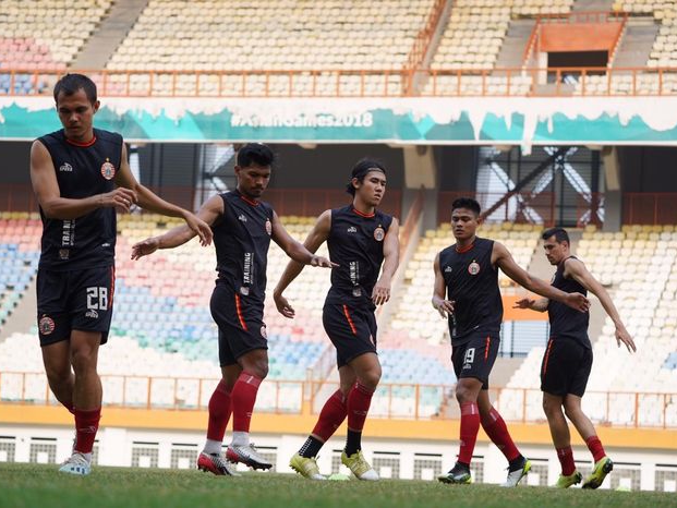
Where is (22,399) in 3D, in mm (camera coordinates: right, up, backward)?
(-5418, -2494, -25056)

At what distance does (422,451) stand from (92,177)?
15154 millimetres

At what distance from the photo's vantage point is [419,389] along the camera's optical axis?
2399 cm

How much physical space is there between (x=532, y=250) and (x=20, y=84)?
11.7 m

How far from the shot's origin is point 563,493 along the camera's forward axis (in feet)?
34.5

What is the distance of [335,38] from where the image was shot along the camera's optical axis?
32.5 meters

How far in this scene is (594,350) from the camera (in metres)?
25.6

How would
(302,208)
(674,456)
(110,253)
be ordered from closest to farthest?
(110,253) → (674,456) → (302,208)

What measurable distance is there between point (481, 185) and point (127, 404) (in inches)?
411

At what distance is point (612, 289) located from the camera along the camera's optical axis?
2772 cm

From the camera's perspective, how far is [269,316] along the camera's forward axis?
92.4 ft

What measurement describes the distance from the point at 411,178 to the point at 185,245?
5.05 metres

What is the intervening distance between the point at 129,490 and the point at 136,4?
96.8 ft

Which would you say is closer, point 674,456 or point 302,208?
point 674,456

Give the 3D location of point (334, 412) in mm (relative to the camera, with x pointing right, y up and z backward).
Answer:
(-33, -1216, -11211)

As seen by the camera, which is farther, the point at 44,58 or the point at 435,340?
the point at 44,58

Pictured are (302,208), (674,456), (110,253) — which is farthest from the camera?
(302,208)

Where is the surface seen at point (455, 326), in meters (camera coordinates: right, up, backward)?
(0.97, -0.61, -12.21)

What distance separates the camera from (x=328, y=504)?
667 cm

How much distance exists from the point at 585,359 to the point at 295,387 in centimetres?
1175

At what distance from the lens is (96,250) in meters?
9.09

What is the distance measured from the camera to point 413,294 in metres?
28.4
